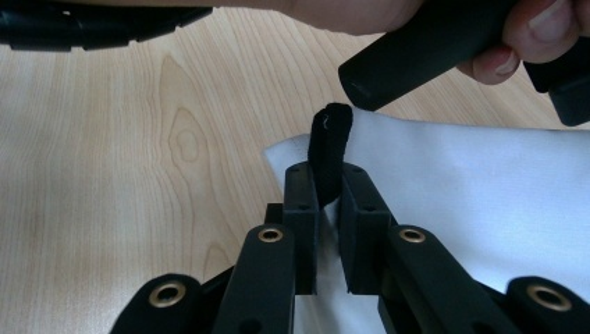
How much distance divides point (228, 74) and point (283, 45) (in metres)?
0.056

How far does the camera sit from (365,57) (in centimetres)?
10.9

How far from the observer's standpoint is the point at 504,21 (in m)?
0.086

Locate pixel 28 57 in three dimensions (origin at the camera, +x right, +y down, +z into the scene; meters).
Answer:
(-0.193, -0.079, 0.218)

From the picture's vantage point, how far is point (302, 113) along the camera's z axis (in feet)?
0.687

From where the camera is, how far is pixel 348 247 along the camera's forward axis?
81 millimetres

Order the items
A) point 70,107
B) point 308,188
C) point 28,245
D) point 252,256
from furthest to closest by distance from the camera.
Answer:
point 70,107 → point 28,245 → point 308,188 → point 252,256

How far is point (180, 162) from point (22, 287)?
9.1 cm

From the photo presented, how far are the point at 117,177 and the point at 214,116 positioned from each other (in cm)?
6.9

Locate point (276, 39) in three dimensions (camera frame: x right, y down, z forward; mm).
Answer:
(-15, -106, 253)

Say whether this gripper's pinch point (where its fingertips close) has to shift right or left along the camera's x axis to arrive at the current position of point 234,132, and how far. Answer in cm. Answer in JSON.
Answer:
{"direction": "left", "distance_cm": 4.7}

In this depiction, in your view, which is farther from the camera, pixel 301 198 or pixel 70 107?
pixel 70 107

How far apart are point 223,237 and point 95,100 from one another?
133 mm

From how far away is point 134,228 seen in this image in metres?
0.156

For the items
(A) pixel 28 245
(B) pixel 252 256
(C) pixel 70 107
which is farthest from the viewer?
(C) pixel 70 107

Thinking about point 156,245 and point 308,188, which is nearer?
point 308,188

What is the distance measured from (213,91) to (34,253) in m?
0.136

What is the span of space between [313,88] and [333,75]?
0.022 metres

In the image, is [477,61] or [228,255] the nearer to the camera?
[477,61]

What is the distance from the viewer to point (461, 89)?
0.237 m

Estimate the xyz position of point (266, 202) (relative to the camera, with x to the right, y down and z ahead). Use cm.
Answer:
(-1.6, 2.0, 17.0)

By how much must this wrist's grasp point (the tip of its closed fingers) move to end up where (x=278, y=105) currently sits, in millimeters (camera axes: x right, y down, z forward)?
(-20, -50, 100)

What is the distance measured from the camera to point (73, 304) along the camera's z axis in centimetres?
13.5

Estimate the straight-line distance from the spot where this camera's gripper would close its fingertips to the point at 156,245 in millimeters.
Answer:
94

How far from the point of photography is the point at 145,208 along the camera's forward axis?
162 millimetres

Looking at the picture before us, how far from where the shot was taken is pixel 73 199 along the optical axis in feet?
0.530

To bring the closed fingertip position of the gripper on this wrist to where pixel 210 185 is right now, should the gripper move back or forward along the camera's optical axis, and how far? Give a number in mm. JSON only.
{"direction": "forward", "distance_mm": 60}
